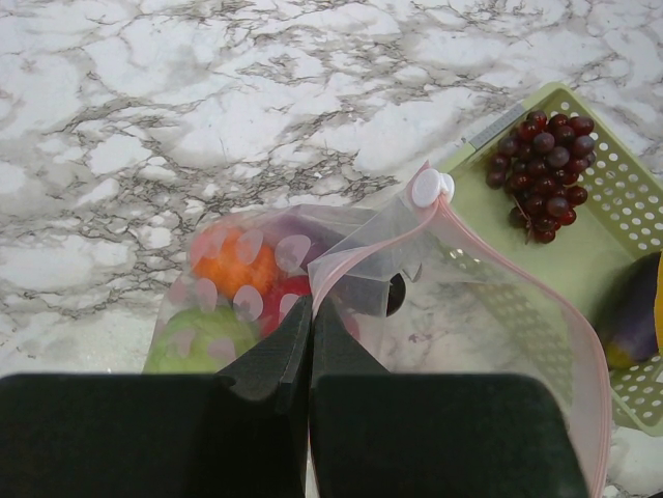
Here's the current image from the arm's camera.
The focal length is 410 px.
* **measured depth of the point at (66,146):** 0.40 m
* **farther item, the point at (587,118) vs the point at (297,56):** the point at (297,56)
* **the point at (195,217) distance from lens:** 0.40 m
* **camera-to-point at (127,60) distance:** 0.43 m
